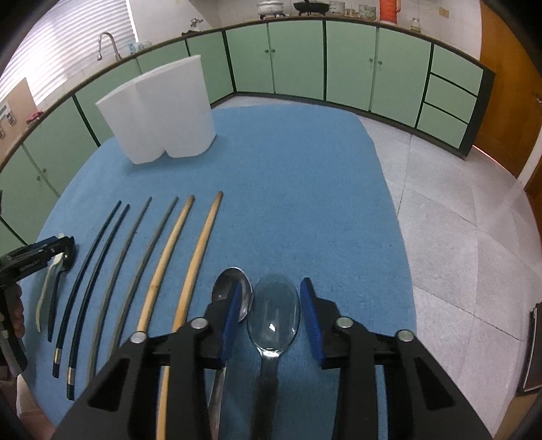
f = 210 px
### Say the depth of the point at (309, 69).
1.244 meters

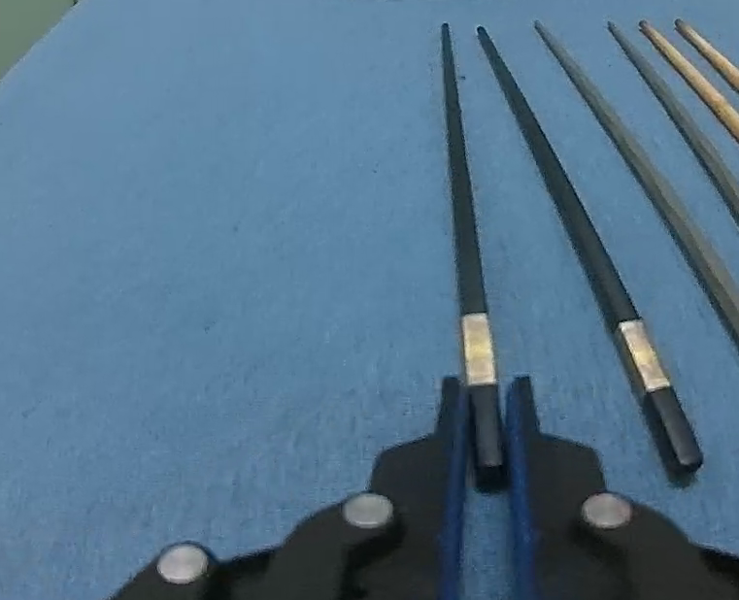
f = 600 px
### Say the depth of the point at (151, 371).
0.151 meters

